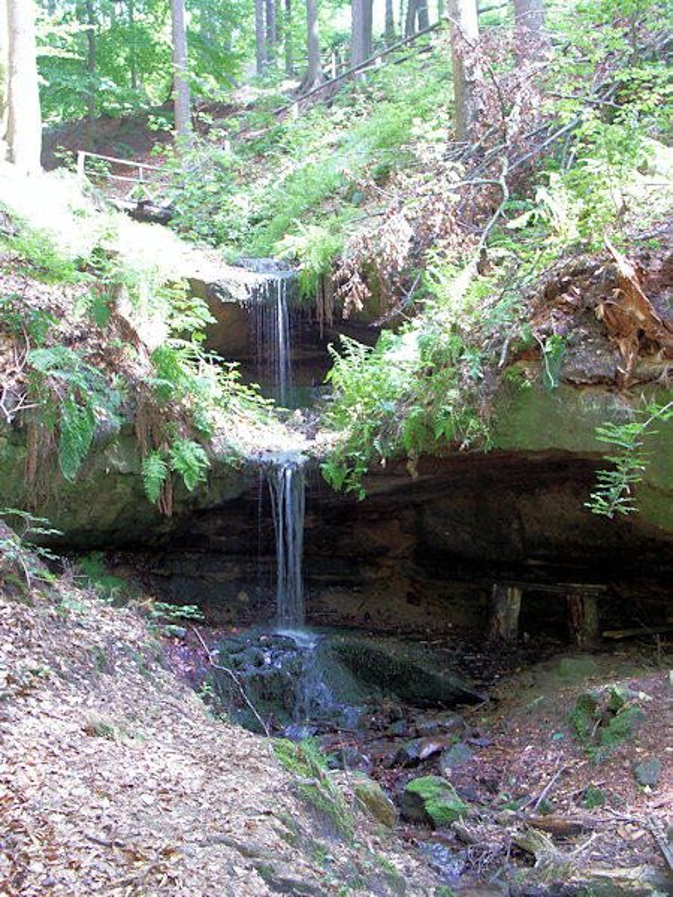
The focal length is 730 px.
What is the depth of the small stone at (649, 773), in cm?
568.0
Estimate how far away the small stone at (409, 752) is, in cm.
693.8
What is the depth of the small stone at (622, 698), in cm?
655.9
